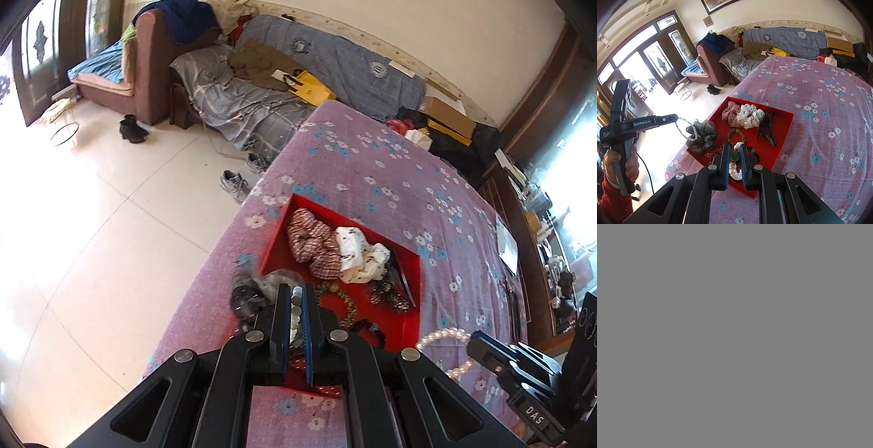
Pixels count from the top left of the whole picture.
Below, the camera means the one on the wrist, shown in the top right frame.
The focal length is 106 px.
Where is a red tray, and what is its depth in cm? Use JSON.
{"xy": [780, 132], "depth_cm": 27.1}
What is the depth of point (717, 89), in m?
1.913
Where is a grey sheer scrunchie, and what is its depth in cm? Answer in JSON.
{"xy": [702, 136], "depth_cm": 28.1}
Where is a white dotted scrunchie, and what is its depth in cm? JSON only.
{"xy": [749, 115], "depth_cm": 30.4}
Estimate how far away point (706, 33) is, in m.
2.194
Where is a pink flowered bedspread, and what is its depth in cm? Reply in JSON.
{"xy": [812, 96], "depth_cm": 30.5}
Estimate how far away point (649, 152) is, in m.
1.588
